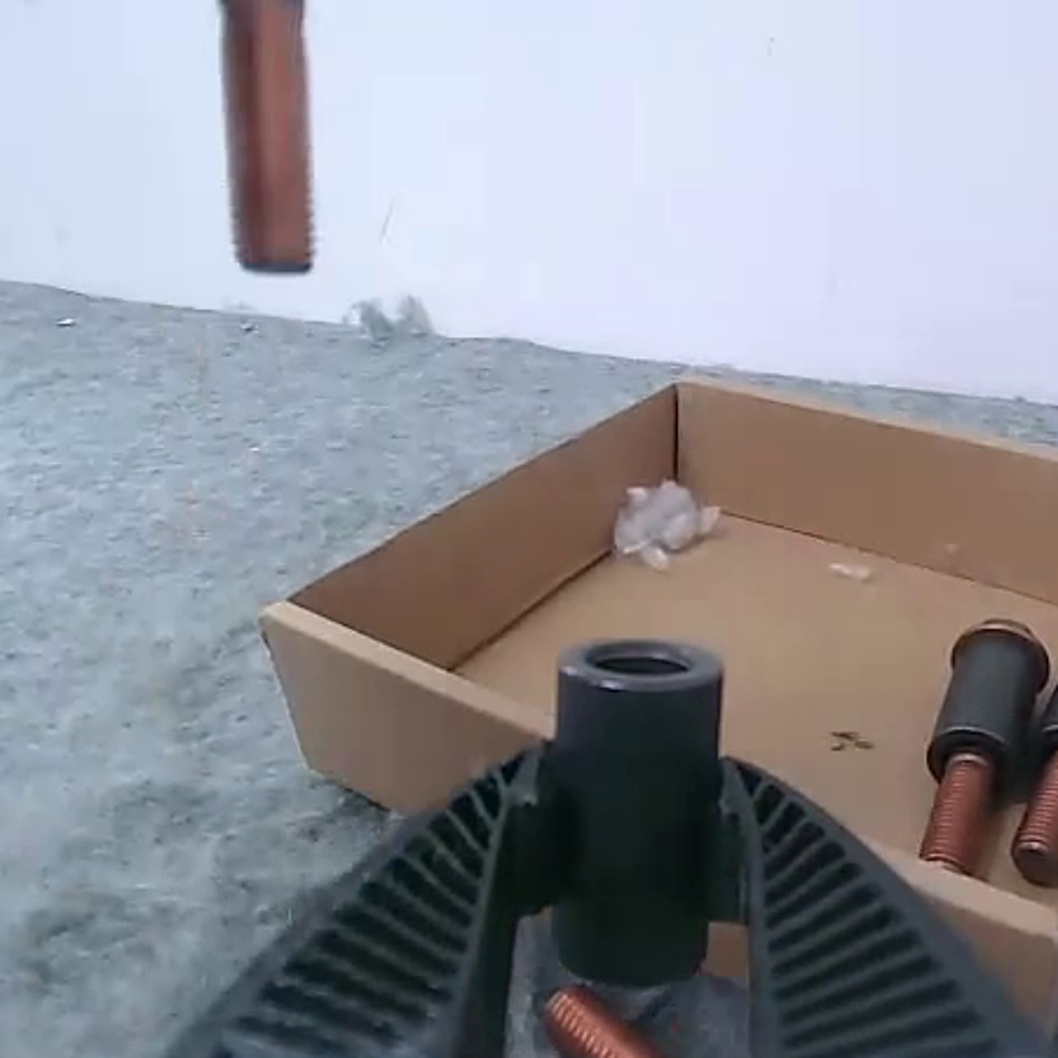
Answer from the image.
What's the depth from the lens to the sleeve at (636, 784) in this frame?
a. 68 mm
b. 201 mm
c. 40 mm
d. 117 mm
d
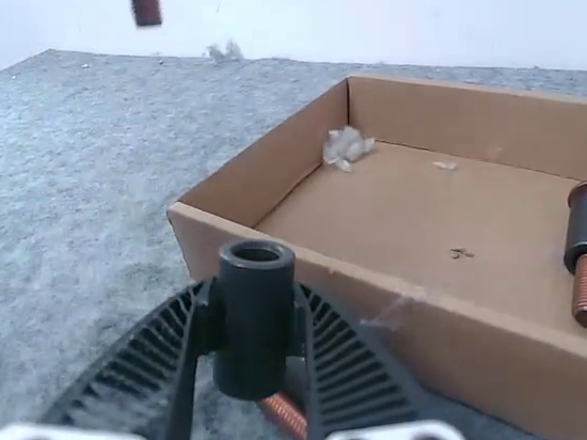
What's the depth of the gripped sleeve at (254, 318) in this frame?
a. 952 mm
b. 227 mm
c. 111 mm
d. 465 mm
c
